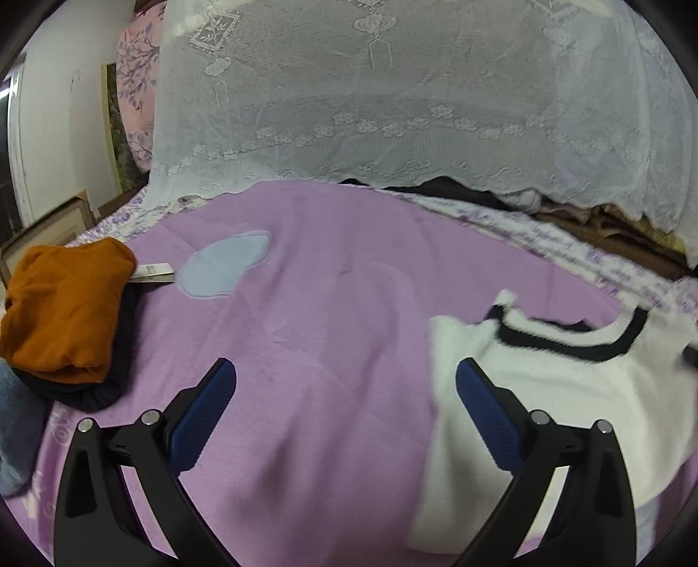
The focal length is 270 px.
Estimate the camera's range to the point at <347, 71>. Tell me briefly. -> It's about 474 millimetres away.
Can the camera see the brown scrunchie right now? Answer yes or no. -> no
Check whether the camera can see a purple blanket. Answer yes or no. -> yes
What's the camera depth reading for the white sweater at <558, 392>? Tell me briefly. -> I'd say 167 millimetres.
